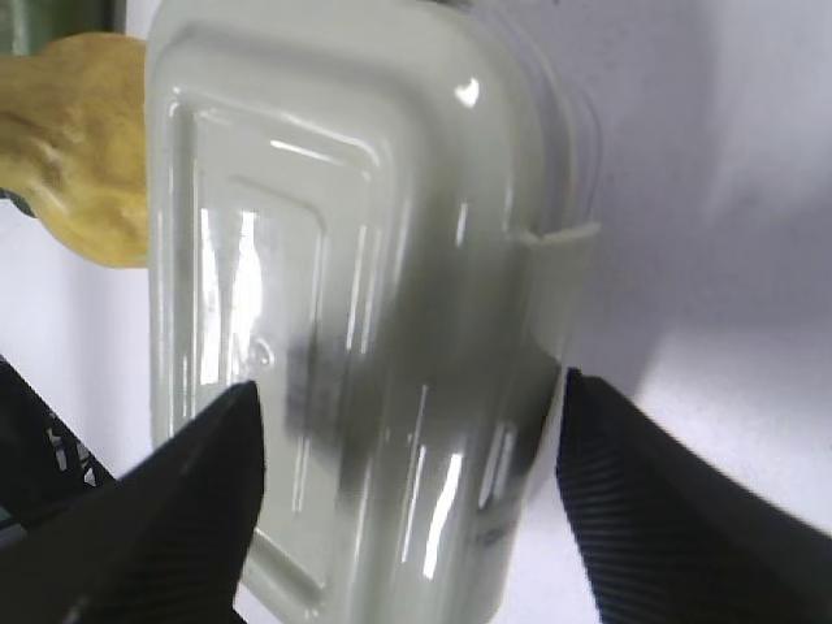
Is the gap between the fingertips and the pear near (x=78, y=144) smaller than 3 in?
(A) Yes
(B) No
B
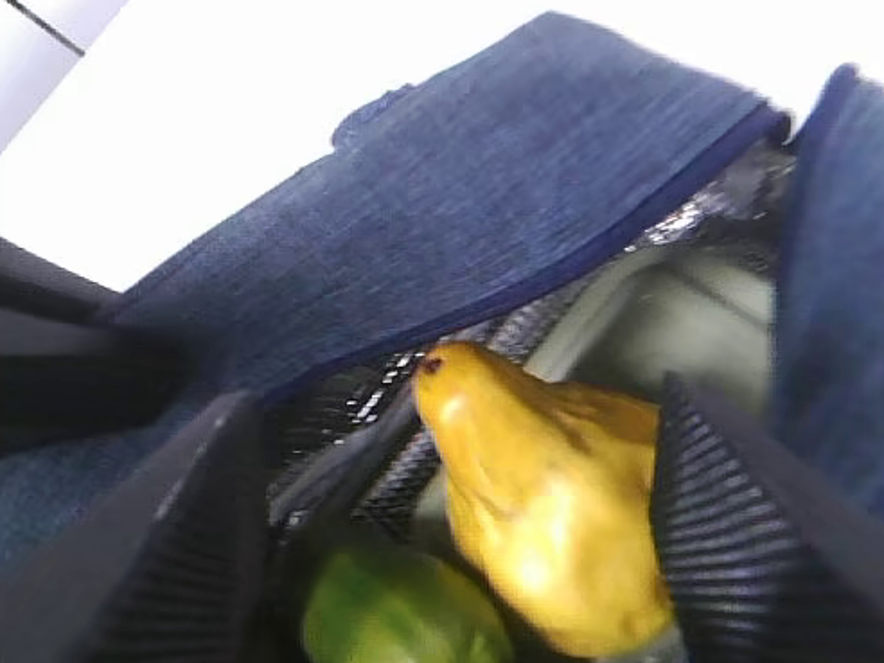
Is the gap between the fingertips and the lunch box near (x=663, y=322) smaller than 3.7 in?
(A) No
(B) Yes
A
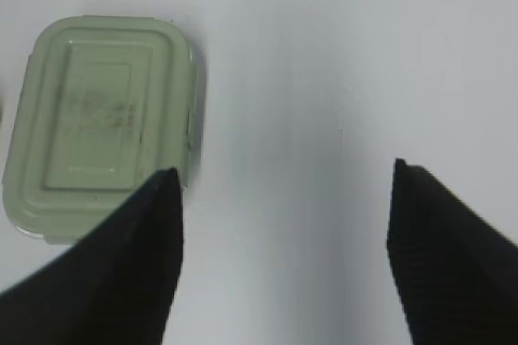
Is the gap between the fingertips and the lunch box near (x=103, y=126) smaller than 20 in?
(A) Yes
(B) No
A
